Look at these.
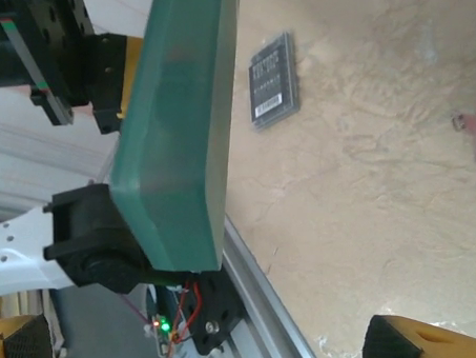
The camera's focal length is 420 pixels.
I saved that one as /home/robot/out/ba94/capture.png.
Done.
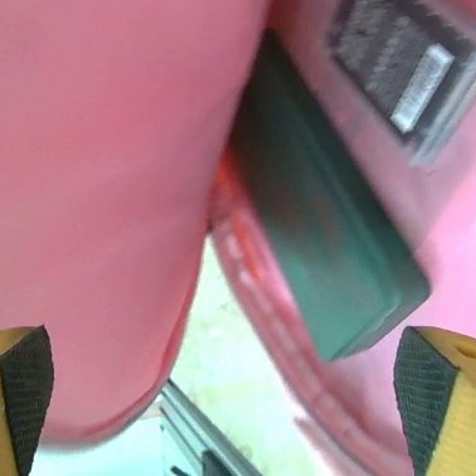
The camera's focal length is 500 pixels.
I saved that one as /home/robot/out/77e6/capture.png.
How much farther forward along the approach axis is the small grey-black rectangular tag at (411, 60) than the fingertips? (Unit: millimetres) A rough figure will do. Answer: 121 mm
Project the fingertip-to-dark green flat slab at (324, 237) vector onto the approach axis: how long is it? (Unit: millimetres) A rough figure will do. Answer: 134 mm
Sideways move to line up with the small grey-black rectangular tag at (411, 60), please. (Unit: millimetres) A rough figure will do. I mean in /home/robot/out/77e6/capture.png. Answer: 71 mm to the right
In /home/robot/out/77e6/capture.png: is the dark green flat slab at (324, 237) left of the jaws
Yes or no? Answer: No
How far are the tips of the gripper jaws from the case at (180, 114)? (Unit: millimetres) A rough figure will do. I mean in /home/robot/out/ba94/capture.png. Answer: 64 mm
